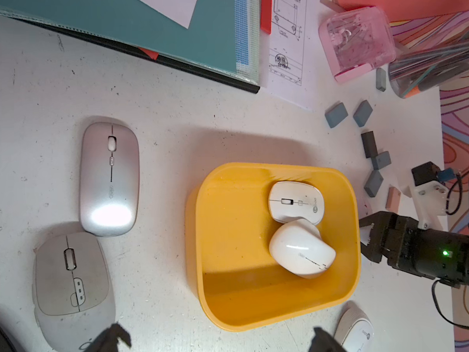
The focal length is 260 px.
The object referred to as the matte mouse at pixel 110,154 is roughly 109 mm long.
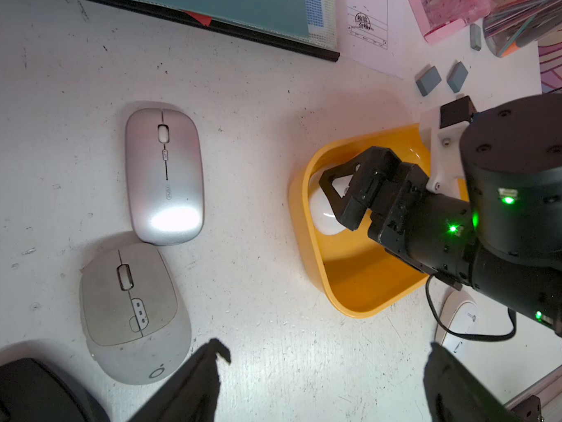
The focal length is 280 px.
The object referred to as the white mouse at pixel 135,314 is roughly 101 mm long.
